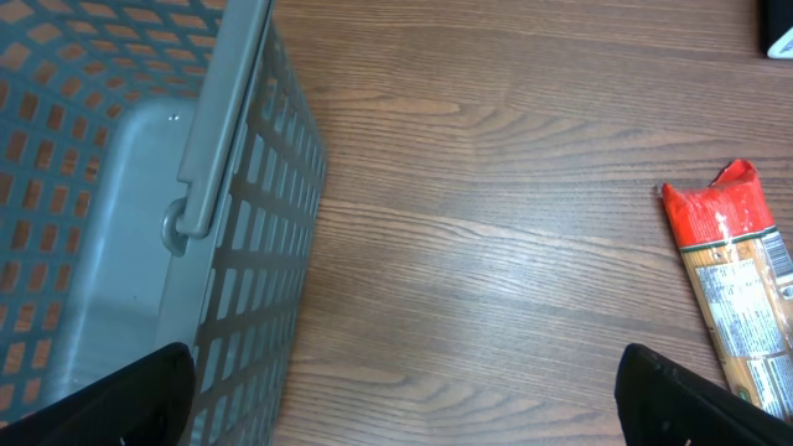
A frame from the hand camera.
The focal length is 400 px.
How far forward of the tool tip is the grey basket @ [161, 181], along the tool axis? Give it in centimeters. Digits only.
34.4
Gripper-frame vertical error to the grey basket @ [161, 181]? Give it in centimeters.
7.9 down
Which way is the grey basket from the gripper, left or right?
left
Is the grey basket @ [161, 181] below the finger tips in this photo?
no
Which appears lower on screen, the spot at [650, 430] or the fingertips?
the spot at [650, 430]
